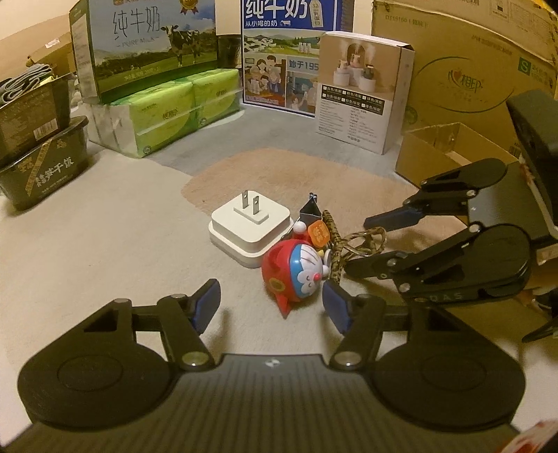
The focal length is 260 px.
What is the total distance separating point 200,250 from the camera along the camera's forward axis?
0.758 ft

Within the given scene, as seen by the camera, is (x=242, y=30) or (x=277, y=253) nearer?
(x=277, y=253)

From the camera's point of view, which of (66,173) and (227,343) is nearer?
(227,343)

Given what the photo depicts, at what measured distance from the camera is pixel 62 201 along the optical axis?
0.939 ft

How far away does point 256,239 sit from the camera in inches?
8.07

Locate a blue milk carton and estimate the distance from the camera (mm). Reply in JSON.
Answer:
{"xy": [283, 56], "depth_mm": 451}

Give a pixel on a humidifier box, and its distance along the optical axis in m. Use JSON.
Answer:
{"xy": [363, 91], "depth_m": 0.344}

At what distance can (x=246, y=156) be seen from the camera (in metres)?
0.365

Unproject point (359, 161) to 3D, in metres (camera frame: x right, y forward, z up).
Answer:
(0.129, 0.363, 0.088)

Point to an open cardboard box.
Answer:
[450, 153]

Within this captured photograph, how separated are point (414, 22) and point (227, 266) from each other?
507mm

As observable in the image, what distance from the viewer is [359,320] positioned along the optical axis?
8.0cm

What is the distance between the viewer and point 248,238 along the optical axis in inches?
8.10

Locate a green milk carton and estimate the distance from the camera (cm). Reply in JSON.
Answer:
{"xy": [146, 45], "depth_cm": 32.8}

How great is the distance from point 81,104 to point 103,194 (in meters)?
0.249

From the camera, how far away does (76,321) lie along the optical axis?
0.162 metres

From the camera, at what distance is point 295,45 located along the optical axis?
42.3 cm

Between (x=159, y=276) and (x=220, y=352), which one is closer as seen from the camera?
(x=220, y=352)

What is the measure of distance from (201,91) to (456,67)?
1.546 ft

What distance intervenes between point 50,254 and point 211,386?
0.949 feet

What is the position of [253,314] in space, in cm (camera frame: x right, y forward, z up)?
(-1.4, 18.4, -6.9)
